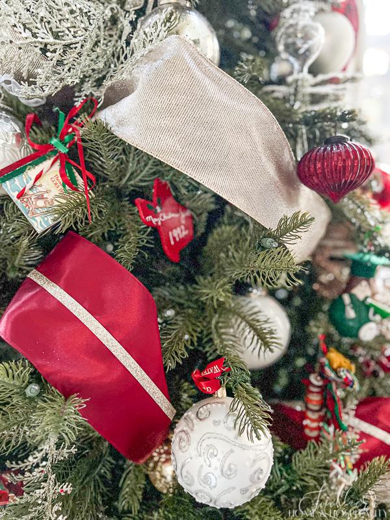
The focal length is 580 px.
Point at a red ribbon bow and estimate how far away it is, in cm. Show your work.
Position in the image: (210, 376)
Edge pixels: (198, 388), (224, 358)
Apparent size = sqrt((224 - 198)^2 + (388 - 358)^2) = 40 px
Real size ≈ 3.2 cm
Distance from the camera = focal length * real size / apparent size = 580 * 3.2 / 40 = 46.4 cm
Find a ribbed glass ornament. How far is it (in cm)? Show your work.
Position in the image: (336, 167)
Edge pixels: (298, 177), (373, 158)
Apparent size = sqrt((373 - 298)^2 + (177 - 158)^2) = 77 px
Real size ≈ 6.8 cm
Distance from the camera = focal length * real size / apparent size = 580 * 6.8 / 77 = 51.2 cm
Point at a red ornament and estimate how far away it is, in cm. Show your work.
Position in the image: (167, 219)
Edge pixels: (155, 179), (179, 259)
Apparent size = sqrt((179 - 155)^2 + (259 - 179)^2) = 84 px
Real size ≈ 7.5 cm
Distance from the camera = focal length * real size / apparent size = 580 * 7.5 / 84 = 51.8 cm
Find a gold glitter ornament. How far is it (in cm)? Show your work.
Position in the image: (162, 468)
Edge pixels: (161, 492), (169, 435)
Apparent size = sqrt((169 - 161)^2 + (492 - 435)^2) = 58 px
Real size ≈ 4.9 cm
Distance from the camera = focal length * real size / apparent size = 580 * 4.9 / 58 = 49.0 cm
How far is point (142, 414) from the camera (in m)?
0.471
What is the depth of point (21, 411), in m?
0.447
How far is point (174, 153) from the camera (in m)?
0.449
